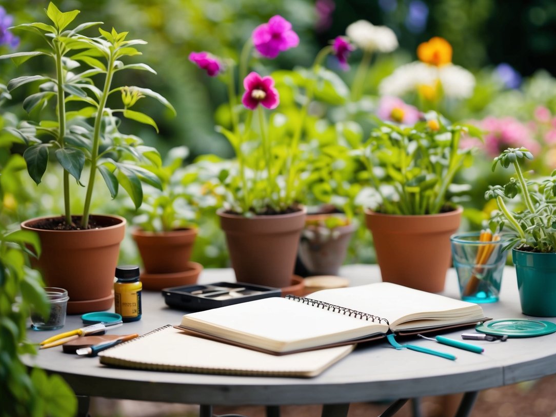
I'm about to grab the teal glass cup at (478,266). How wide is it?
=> roughly 7 cm
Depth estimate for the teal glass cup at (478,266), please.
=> roughly 138 cm
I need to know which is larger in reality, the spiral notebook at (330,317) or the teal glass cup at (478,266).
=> the spiral notebook
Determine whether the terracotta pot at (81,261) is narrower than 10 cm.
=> no
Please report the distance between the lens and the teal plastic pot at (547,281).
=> roughly 127 cm
